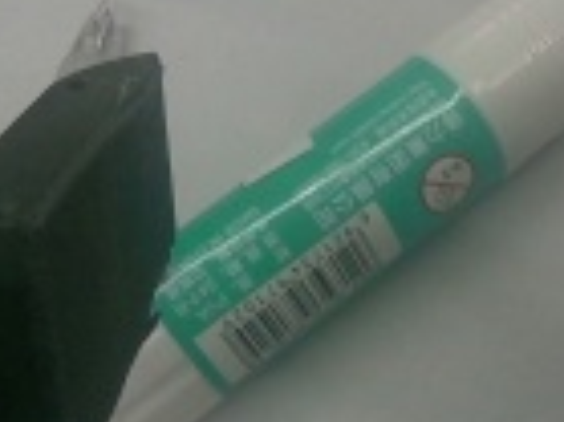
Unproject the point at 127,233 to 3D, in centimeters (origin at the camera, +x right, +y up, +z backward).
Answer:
(-1.5, -0.2, -8.9)

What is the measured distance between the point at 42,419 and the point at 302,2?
124 millimetres

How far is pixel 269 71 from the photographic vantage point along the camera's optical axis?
0.576 ft

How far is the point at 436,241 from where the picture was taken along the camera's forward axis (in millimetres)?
153

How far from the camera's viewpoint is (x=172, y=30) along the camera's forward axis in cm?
18.5

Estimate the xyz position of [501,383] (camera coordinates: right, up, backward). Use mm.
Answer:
(35, -27, -141)

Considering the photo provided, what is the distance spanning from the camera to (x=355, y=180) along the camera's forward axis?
13.3cm

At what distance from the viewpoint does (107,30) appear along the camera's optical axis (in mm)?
183

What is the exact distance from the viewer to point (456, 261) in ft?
0.494

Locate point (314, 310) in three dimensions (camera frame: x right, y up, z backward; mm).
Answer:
(5, -15, -136)

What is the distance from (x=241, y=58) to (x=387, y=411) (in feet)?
0.249

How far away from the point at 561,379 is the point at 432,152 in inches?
1.65

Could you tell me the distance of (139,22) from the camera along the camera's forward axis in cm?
18.8

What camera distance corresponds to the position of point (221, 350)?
0.432 ft

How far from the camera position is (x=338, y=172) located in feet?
0.437

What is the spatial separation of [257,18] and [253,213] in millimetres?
62

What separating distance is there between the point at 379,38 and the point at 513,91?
4.4 centimetres
